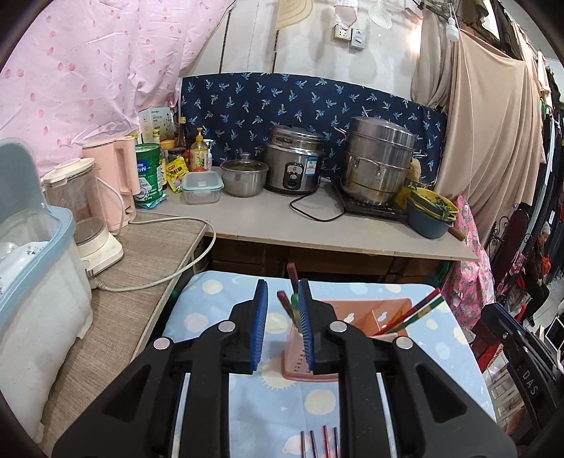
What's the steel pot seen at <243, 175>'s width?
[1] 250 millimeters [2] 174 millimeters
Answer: 2
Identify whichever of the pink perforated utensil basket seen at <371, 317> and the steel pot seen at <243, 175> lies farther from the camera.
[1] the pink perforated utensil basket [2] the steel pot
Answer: 2
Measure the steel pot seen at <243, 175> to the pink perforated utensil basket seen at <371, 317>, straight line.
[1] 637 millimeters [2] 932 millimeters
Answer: 1
